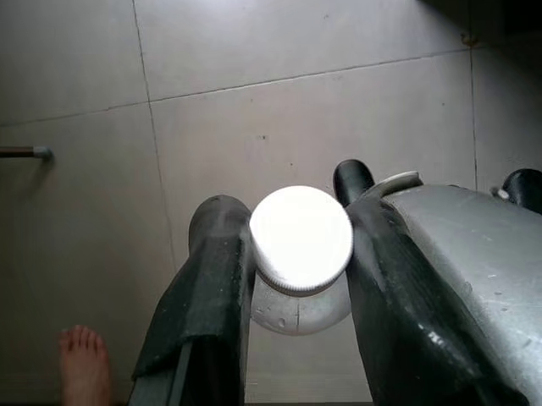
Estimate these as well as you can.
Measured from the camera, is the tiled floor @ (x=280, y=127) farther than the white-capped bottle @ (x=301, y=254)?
Yes
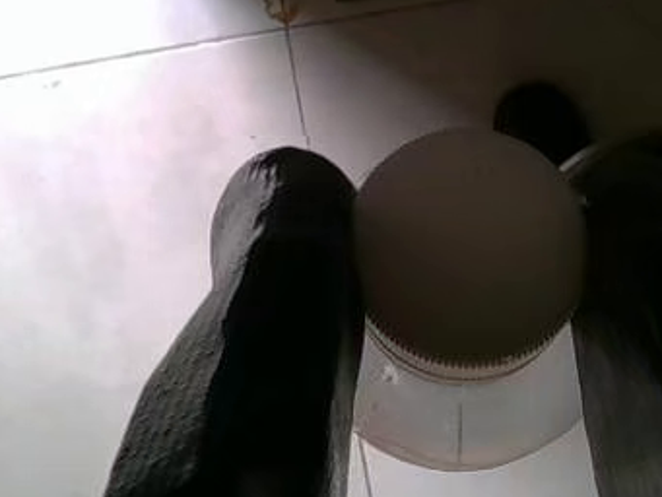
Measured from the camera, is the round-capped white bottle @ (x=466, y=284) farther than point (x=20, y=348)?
No
